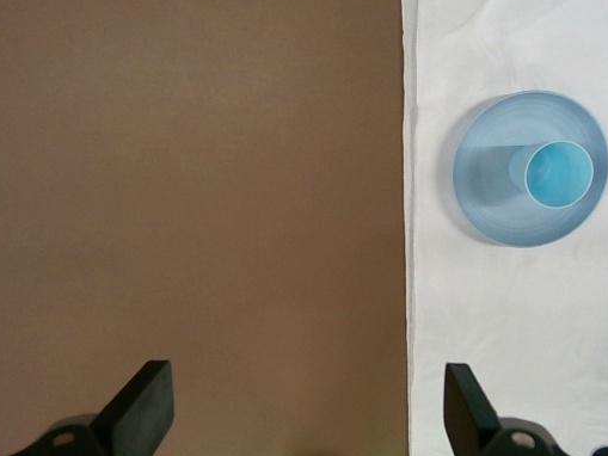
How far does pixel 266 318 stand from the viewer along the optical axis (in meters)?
0.66

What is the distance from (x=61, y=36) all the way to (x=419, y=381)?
2.175ft

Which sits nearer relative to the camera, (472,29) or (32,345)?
(472,29)

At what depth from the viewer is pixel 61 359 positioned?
702mm

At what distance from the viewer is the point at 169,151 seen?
0.62m

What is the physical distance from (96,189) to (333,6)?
0.39 m

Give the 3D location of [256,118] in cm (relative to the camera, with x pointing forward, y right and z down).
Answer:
(59.8, -6.1, -14.1)

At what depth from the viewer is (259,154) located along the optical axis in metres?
0.61

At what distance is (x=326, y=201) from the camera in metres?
0.61

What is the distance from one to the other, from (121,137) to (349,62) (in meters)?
0.31

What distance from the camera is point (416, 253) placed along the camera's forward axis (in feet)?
2.03

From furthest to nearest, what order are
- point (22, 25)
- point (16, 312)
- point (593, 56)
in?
point (16, 312) → point (22, 25) → point (593, 56)

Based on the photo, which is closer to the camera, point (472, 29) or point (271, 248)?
point (472, 29)

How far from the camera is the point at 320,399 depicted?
2.231ft

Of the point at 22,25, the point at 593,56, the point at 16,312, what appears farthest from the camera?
the point at 16,312

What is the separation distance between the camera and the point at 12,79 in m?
0.61

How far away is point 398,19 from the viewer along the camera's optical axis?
1.815ft

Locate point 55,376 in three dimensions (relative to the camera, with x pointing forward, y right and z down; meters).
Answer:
(0.710, -0.364, 0.218)

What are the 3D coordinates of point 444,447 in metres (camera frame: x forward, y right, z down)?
(0.677, 0.209, 0.324)

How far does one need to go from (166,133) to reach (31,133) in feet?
0.59

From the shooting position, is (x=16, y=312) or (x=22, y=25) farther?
(x=16, y=312)

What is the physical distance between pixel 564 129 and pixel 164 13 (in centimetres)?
52.3

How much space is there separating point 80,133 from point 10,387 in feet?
1.31
